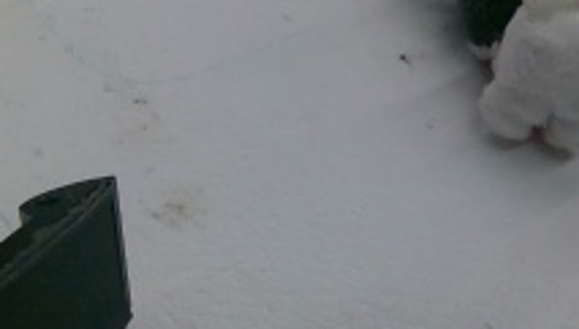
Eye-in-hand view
the plush toy at (550, 53) camera depth:
7.6 inches
the plush toy at (550, 53) / the spot at pixel (183, 42) distance:
5.7 inches
range to the spot at pixel (338, 31):
10.6 inches
camera range to the spot at pixel (183, 42):
9.9 inches
